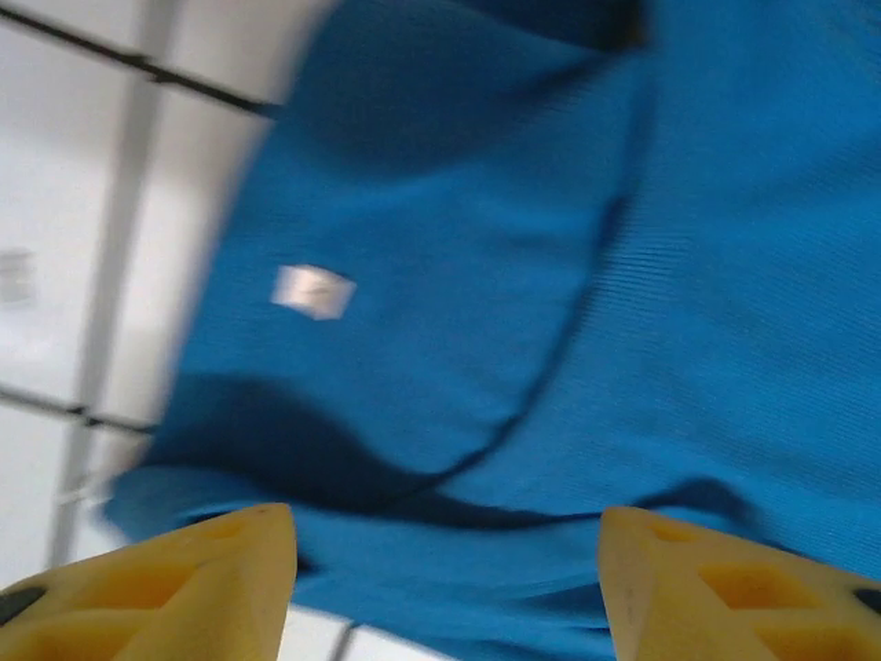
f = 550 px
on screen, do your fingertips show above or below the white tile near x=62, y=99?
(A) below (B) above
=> A
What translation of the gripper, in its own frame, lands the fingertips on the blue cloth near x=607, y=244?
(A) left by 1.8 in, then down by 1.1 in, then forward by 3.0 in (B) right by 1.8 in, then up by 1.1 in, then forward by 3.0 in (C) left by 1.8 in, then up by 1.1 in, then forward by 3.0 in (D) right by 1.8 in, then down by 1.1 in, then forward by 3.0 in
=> B
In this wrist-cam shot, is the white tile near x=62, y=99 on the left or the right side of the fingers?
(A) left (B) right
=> A
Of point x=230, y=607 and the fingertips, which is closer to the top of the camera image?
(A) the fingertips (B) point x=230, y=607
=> A
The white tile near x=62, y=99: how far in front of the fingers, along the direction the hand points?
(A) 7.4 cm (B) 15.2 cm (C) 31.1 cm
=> A
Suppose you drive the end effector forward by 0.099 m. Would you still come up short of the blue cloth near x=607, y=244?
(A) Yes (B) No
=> B
